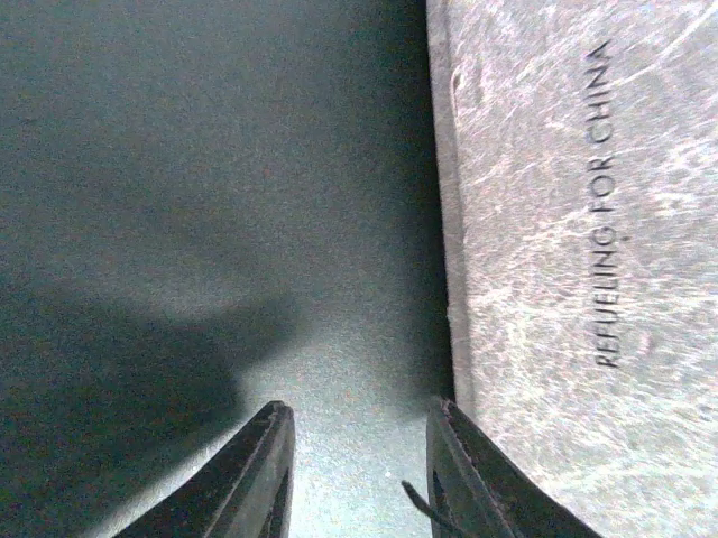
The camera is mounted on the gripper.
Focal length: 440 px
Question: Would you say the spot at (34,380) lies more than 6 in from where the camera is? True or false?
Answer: false

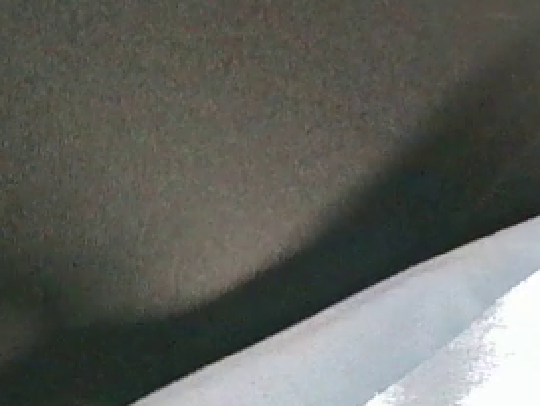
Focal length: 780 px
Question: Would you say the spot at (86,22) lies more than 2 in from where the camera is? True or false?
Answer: true

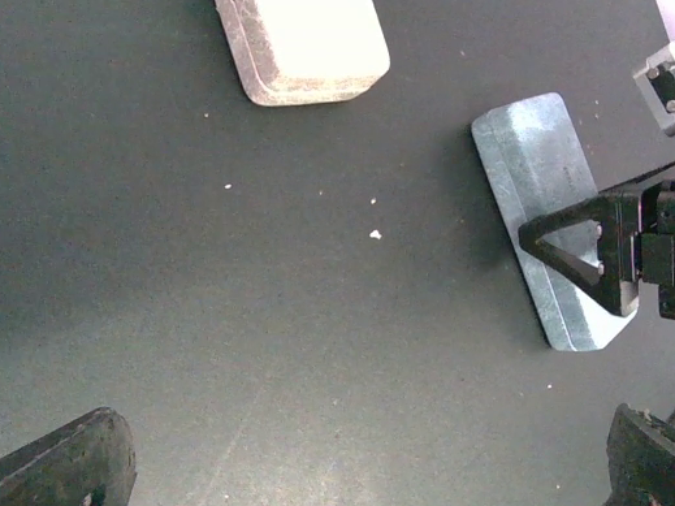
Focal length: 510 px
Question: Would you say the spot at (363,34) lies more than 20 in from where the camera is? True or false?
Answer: false

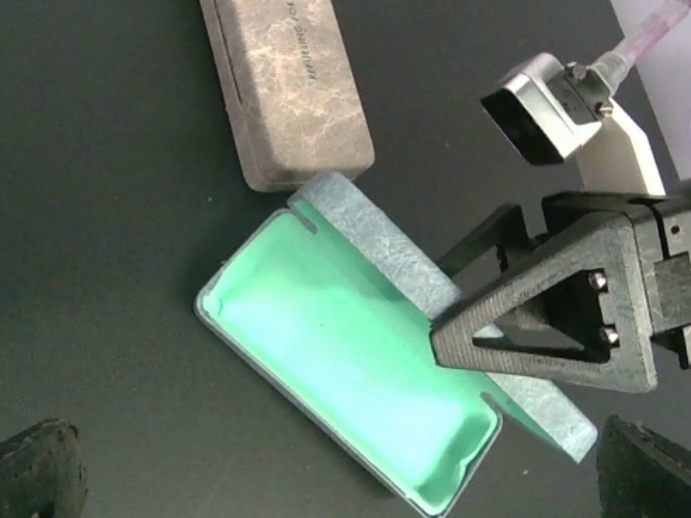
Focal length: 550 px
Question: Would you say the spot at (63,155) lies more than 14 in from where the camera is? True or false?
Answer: false

